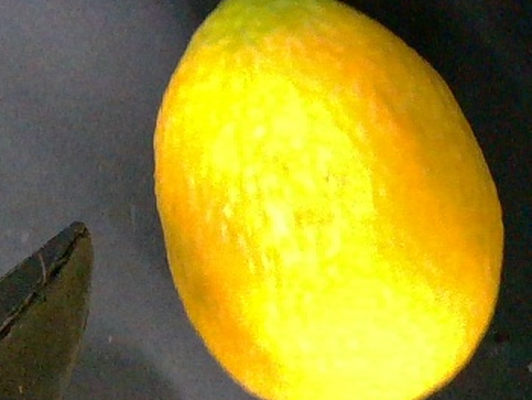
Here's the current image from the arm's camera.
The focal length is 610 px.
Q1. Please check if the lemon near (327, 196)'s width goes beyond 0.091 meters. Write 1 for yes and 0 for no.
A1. 0

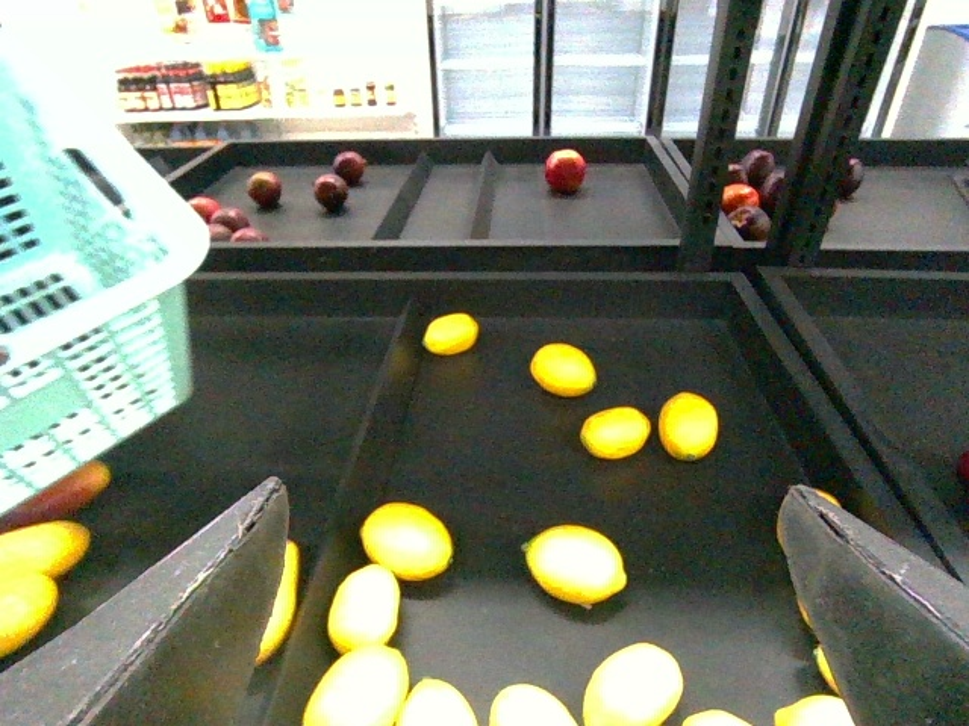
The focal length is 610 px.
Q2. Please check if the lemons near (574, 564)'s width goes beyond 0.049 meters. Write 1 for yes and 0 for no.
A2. 1

